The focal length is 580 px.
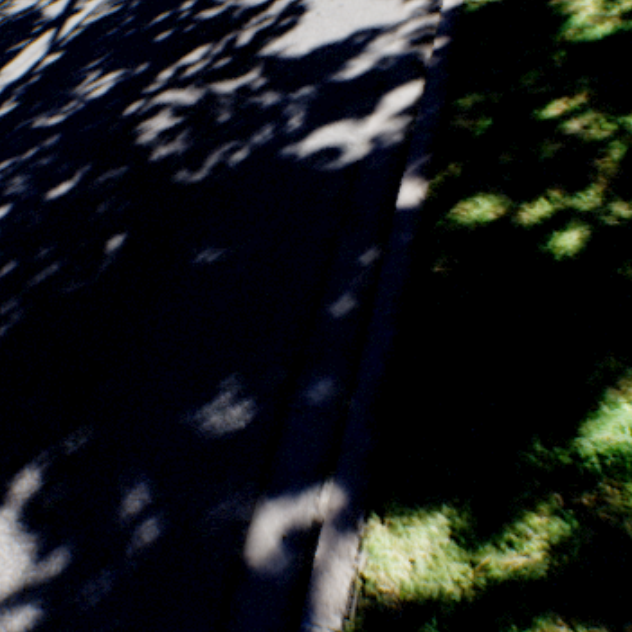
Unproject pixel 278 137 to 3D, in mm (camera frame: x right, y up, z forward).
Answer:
(-285, 1322, 4129)

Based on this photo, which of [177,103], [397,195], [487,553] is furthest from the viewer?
[177,103]

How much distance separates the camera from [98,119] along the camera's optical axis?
5098 millimetres

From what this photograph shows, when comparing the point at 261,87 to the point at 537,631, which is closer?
the point at 537,631

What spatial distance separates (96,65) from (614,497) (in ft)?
19.8

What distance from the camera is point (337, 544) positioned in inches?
88.4

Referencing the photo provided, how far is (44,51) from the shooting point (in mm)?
6544

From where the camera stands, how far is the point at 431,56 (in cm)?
398

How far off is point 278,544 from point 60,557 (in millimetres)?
1044

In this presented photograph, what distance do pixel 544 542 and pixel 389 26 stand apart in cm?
408

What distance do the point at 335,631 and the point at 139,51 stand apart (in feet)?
18.5

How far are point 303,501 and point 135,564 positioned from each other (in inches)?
30.7

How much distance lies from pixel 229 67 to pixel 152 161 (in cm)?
126

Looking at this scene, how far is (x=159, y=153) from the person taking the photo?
445 centimetres

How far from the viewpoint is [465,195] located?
10.2 ft

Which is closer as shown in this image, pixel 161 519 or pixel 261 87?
pixel 161 519

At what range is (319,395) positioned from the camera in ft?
9.12

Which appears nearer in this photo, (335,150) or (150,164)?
(335,150)

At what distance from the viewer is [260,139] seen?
4178mm

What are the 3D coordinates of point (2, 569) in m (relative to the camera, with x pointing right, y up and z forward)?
(-1.45, -1.16, 2.70)

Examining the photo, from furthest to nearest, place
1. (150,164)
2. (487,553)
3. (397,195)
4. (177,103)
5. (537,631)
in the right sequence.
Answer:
1. (177,103)
2. (150,164)
3. (397,195)
4. (487,553)
5. (537,631)

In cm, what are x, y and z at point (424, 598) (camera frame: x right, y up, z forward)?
(36, -95, 206)

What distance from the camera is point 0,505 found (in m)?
2.92
